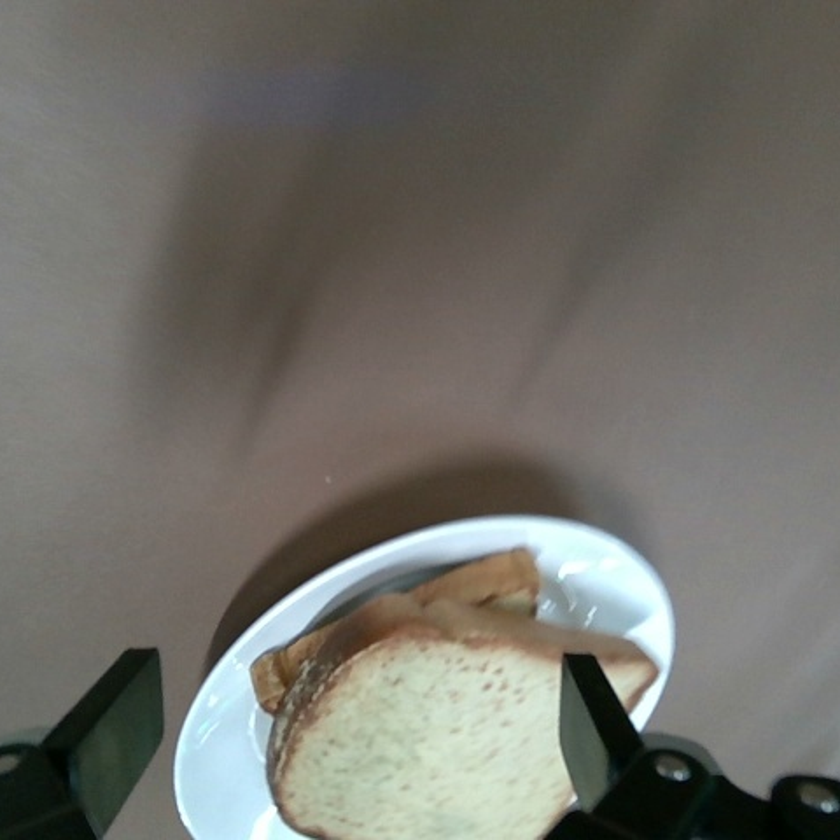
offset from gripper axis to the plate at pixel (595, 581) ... Right: 9.0 centimeters / down: 2.2 centimeters
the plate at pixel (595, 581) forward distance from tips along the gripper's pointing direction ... 12.0 centimeters
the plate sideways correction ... Right: 9.0 centimeters
